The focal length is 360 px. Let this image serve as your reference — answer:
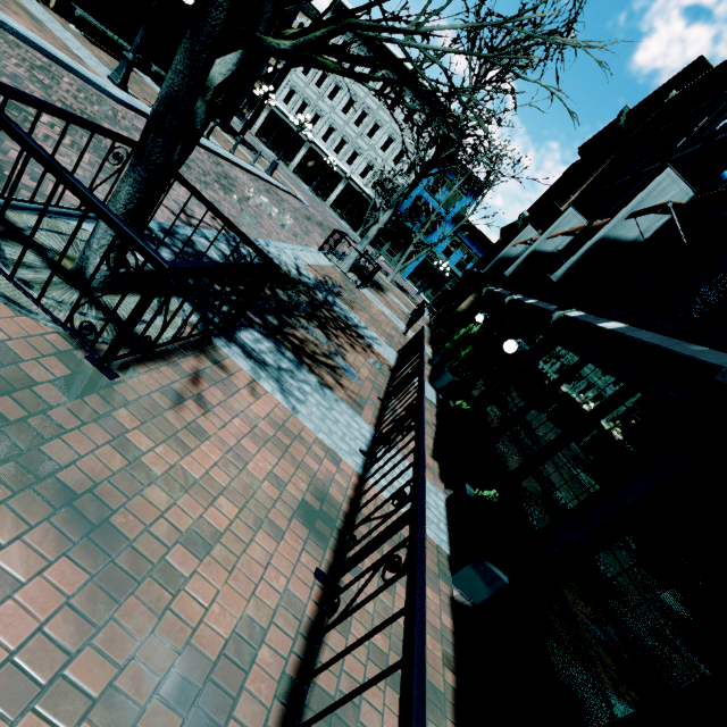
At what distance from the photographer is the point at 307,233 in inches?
615

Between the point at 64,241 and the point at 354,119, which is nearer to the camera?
the point at 64,241

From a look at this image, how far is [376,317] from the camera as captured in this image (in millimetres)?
12102

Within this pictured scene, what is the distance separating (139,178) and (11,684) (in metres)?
3.09

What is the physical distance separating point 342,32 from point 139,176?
182 centimetres

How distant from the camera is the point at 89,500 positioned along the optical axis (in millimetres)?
2111

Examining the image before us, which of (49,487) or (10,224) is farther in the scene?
(10,224)

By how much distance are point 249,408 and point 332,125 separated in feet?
127

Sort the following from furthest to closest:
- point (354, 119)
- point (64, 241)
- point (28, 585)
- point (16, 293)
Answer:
point (354, 119), point (64, 241), point (16, 293), point (28, 585)

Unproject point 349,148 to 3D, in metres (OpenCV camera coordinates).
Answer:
(-1.36, -20.60, 34.78)

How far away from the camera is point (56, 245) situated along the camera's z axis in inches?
136

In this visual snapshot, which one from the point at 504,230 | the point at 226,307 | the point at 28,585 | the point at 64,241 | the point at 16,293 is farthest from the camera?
the point at 504,230

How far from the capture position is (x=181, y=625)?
6.49ft

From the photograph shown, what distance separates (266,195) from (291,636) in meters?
16.0

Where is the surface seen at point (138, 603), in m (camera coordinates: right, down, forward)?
(-1.19, 1.27, 1.91)

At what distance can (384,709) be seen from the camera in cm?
244

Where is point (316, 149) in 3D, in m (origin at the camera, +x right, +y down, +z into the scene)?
(-4.57, -20.76, 35.25)

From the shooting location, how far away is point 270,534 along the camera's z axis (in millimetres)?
2826

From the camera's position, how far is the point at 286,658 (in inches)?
88.5

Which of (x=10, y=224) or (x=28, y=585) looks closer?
(x=28, y=585)

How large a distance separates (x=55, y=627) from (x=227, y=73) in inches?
154

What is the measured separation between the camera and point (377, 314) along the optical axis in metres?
12.7

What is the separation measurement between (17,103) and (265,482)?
6897 mm
